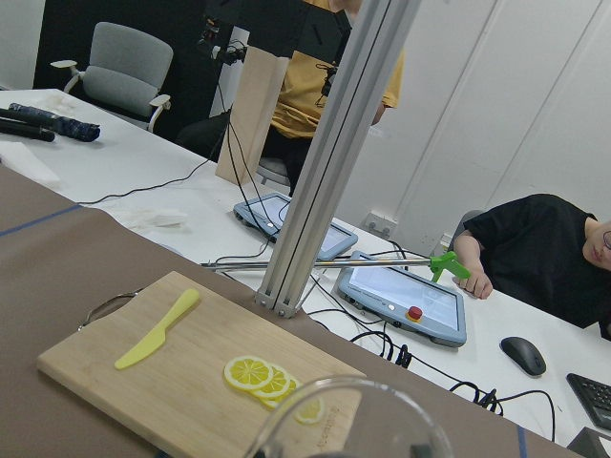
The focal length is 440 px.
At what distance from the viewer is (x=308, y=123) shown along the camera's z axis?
64.71 inches

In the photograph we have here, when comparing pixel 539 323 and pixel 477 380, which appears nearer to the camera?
pixel 477 380

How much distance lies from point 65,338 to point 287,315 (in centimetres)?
29.8

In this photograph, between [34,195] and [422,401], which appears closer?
[422,401]

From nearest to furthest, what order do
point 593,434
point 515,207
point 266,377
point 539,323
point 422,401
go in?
1. point 266,377
2. point 422,401
3. point 593,434
4. point 539,323
5. point 515,207

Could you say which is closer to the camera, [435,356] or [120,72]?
[435,356]

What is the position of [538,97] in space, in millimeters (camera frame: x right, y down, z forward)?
(1132, -633, 2149)

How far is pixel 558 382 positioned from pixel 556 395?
0.191 feet

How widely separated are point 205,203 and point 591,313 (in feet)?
3.831

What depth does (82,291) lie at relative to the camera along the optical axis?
0.598 m

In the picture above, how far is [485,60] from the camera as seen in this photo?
7.094 feet

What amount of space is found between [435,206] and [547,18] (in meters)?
1.033

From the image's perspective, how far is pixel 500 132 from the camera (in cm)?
225.0

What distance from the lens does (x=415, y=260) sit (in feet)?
3.572

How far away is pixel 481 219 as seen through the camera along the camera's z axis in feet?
4.752

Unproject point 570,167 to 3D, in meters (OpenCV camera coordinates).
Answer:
(1.320, -0.301, 2.206)

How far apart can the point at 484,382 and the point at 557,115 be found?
69.25 inches

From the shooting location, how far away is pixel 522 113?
219.1 cm

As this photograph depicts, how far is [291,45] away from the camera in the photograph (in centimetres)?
116.2

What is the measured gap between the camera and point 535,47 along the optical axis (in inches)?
82.09

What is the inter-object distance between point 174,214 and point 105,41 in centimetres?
184.1

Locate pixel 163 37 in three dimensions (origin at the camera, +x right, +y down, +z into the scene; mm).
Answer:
(-791, -1051, 2441)

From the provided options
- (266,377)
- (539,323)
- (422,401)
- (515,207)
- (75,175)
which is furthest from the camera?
(515,207)
